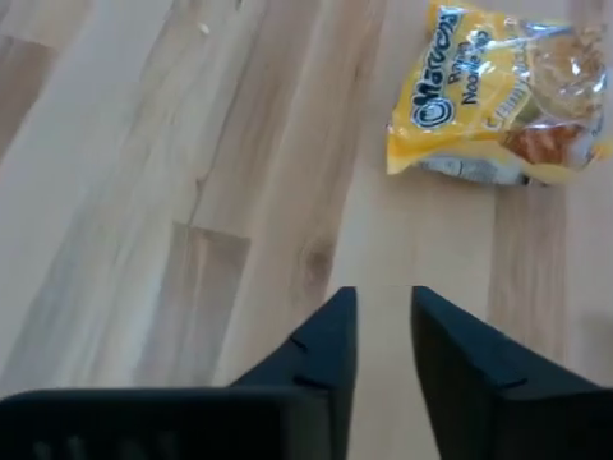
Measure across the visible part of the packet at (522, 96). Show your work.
Real size ≈ 10.3 cm
Edge pixels: (404, 85), (602, 104)
Size in pixels = √((602 - 404)² + (104 - 85)²) = 199 px
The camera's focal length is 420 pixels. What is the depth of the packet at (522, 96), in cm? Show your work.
Depth = focal length × real size / size in pixels = 420 × 10.3 / 199 = 21.7 cm
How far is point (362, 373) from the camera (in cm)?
20.1
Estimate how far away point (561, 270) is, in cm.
23.8
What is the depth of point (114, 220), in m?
0.205
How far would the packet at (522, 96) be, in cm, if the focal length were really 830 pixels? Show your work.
Depth = focal length × real size / size in pixels = 830 × 10.3 / 199 = 43.0 cm
